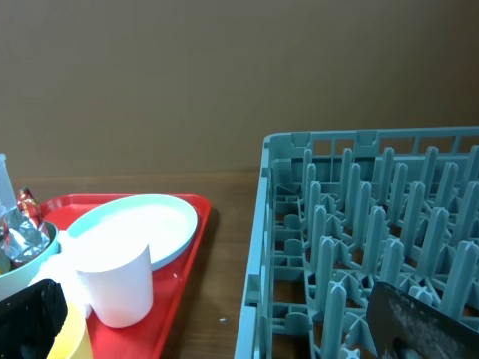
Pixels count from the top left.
If you want to line up with the yellow cup, is it a left or a right move?
[a] left [b] right
Answer:
a
The yellow cup: still ahead of the fingertips after they advance 4 cm in the direction they face?
[a] Yes [b] No
Answer:
a
Based on the wrist camera, what up or down move of the end effector aligns it with the yellow cup?
[a] 12 cm down [b] 12 cm up
Answer:
a
